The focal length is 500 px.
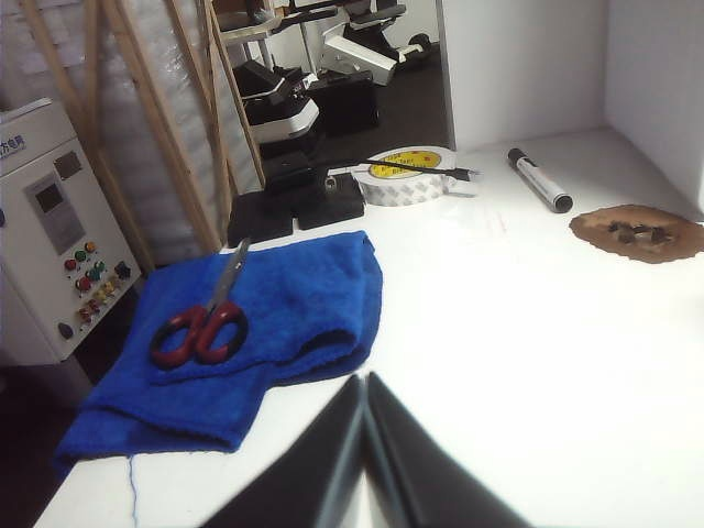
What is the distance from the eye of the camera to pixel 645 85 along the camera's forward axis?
481mm

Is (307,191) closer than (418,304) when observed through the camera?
No

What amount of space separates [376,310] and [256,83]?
123.49 inches

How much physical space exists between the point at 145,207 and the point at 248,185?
0.608 metres

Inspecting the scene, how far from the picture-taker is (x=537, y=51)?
58.9 centimetres

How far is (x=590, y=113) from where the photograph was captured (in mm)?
617

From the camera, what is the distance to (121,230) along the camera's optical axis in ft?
6.952

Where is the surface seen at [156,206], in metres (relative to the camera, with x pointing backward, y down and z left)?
(-2.174, -0.260, 0.891)

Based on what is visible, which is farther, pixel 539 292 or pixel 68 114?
pixel 68 114

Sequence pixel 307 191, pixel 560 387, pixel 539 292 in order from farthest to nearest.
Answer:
pixel 307 191
pixel 539 292
pixel 560 387

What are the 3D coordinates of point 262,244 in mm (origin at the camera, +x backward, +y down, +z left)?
(-532, -23, 106)

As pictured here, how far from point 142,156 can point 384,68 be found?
2762 mm

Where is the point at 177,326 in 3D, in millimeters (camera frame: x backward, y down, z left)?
(-377, 45, 139)

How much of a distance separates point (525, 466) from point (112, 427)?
0.256 meters

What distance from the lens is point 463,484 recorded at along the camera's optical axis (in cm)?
6.2

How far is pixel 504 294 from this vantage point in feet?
1.240

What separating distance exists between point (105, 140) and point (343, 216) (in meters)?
1.849

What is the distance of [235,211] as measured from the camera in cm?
59.5

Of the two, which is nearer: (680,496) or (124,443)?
(680,496)

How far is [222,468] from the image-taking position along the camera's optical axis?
0.298 metres

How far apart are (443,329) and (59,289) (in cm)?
163.3

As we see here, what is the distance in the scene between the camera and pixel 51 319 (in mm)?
1560

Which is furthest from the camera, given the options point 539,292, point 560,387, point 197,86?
point 197,86
